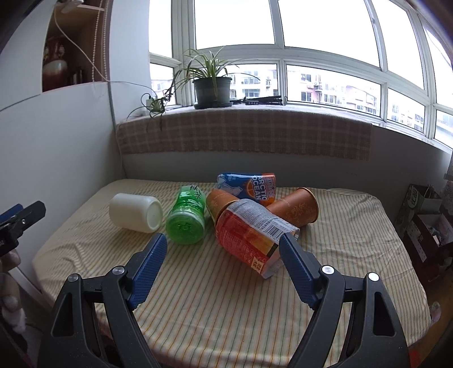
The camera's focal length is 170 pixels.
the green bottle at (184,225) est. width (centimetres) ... 5.8
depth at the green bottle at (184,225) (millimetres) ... 268
